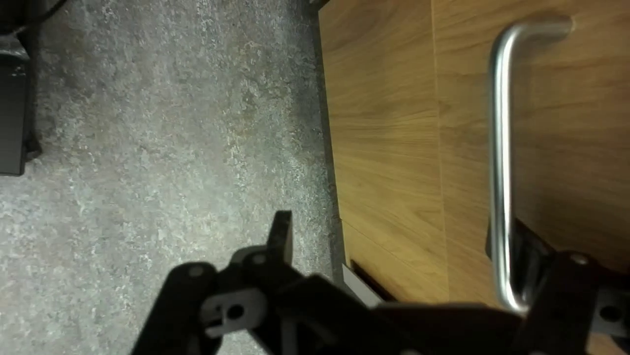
Which is nearer to the camera, would you say: the spot at pixel (442, 131) or the spot at pixel (545, 313)? The spot at pixel (545, 313)
From this vantage point, how far off is the spot at pixel (372, 46)? 605 millimetres
Pick the nearer of the spot at pixel (612, 304) and the spot at pixel (348, 96). The spot at pixel (612, 304)
How far is it from the spot at pixel (612, 304) over to the spot at pixel (348, 96)? 657 millimetres
Guess how far the spot at pixel (57, 212) is from the lens. 776 millimetres
Give the depth of the spot at pixel (73, 53) relative to the camera. 745 millimetres
